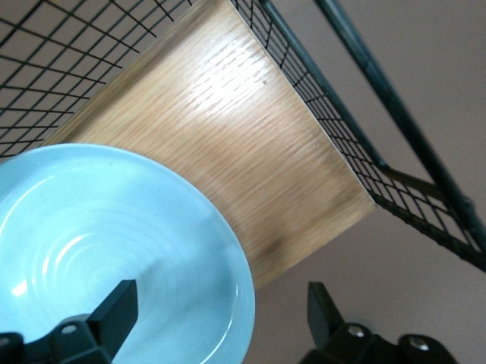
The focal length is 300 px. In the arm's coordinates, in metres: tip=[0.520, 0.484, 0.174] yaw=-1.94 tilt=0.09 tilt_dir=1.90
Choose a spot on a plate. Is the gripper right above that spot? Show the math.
Plate: at (99, 228)
Going straight down, the gripper lands at: (227, 281)
Offset right in the image ≈ -0.076 m
Offset up in the image ≈ 0.032 m
Image right, in the arm's axes = (cos(yaw), sin(yaw)) = (cos(-1.94), sin(-1.94)) = (-0.361, -0.933)
Image up, in the arm's axes = (-sin(yaw), cos(yaw)) = (0.933, -0.361)
Move = offset right * image right + offset up * image up = -0.076 * (-0.361, -0.933) + 0.032 * (0.933, -0.361) = (0.057, 0.059) m
New position = tip + move = (0.520, 0.484) + (0.057, 0.059) = (0.577, 0.543) m
Distance to move = sqrt(0.057^2 + 0.059^2) = 0.082 m
Lined up (within 0.02 m)? 0.082 >= 0.02, so no
